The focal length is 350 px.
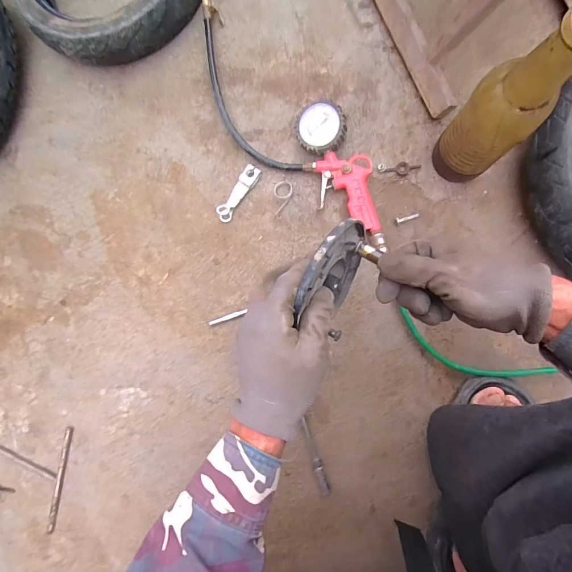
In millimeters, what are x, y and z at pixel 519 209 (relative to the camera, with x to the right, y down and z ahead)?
(334, -109, 505)

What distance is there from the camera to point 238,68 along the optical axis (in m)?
0.555

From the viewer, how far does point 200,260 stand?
1.840 feet

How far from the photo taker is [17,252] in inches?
24.67

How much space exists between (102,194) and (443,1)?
595 millimetres

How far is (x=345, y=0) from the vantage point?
528mm

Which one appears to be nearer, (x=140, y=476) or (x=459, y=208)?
(x=459, y=208)

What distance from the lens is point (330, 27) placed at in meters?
0.533

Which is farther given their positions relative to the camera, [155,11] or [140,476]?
[140,476]

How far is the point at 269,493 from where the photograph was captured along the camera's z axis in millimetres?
292

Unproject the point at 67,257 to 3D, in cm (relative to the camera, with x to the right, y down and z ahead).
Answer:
(-37.1, -4.8, 60.0)

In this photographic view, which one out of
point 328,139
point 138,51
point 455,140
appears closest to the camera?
point 455,140

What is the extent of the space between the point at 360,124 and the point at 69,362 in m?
0.606

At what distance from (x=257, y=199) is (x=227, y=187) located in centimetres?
5.4

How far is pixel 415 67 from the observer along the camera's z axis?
0.491m

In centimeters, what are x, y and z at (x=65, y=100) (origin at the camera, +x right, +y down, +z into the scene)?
(-37.6, -31.6, 60.3)

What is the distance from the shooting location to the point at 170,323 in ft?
1.866

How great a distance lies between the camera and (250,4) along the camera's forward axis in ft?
1.819

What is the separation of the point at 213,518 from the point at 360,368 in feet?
0.992

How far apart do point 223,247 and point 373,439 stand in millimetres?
361

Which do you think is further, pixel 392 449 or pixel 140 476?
pixel 140 476

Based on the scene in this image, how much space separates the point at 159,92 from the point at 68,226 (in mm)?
271

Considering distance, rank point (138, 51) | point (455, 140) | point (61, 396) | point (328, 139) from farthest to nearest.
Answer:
1. point (61, 396)
2. point (138, 51)
3. point (328, 139)
4. point (455, 140)
